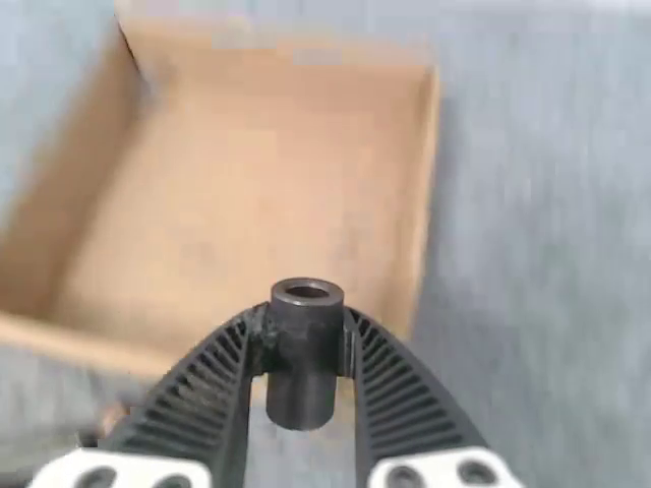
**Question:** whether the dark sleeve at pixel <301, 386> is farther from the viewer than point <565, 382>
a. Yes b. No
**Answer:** b

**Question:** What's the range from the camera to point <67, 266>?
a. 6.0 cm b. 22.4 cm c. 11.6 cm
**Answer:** b

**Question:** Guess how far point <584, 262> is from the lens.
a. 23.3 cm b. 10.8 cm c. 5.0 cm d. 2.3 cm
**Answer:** a

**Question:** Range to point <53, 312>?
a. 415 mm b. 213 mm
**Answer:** b

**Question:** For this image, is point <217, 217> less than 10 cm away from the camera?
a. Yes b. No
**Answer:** b

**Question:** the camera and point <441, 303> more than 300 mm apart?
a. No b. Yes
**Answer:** a

